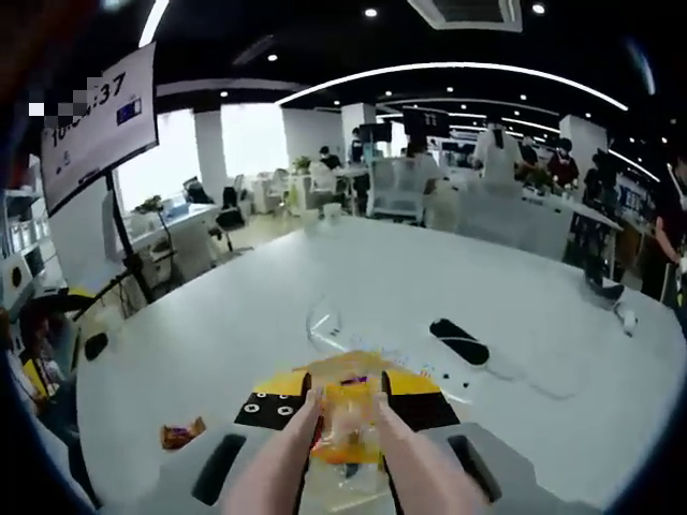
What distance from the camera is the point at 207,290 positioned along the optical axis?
0.53m

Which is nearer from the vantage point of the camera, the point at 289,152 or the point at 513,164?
the point at 513,164

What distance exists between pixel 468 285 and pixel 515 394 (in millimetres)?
290

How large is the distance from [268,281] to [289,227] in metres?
3.05

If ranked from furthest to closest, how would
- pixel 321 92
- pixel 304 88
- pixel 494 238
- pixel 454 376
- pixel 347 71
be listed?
pixel 321 92 > pixel 304 88 > pixel 347 71 > pixel 494 238 > pixel 454 376

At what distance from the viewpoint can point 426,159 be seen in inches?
68.81

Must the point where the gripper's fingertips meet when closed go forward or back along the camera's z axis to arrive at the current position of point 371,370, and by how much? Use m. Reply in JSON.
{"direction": "forward", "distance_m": 0.157}

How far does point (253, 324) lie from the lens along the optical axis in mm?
409

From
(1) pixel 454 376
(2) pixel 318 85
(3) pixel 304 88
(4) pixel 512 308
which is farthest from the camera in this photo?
(3) pixel 304 88

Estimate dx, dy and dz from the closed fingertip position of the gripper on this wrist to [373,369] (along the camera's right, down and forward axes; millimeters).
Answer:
(23, 86, 157)

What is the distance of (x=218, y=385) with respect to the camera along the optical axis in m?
0.28

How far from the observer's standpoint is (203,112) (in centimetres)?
314.3

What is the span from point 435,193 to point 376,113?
529.3cm

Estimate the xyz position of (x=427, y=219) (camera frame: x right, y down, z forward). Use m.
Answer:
(0.687, -0.401, 1.842)

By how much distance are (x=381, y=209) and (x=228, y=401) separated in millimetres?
1993

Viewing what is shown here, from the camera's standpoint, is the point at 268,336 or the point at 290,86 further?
the point at 290,86

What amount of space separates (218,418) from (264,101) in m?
5.86

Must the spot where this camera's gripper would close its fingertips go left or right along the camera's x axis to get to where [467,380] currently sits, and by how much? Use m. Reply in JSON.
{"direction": "right", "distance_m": 0.161}

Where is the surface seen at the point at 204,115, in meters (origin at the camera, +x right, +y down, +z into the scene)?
(-2.947, -3.102, 3.196)

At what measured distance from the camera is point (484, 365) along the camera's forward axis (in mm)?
279

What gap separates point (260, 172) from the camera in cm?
444.5

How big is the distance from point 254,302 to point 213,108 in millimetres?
5058

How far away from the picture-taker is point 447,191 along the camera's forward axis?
1.77 metres

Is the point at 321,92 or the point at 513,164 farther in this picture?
the point at 321,92

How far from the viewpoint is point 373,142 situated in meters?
3.36

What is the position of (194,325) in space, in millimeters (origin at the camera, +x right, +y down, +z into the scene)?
(-334, 130, 402)

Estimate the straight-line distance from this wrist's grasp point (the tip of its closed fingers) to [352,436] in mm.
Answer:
149
